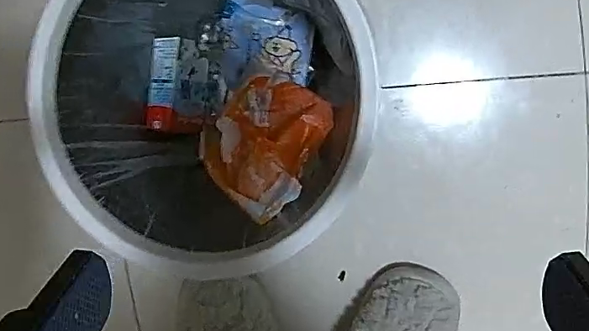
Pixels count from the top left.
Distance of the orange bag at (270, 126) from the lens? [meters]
Roughly 0.385 m.
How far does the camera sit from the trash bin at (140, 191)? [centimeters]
It's roughly 40.2 cm from the lens.
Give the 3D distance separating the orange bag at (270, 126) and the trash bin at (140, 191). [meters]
It comes to 0.124 m.
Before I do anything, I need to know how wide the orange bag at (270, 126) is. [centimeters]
Around 10.2 cm across.
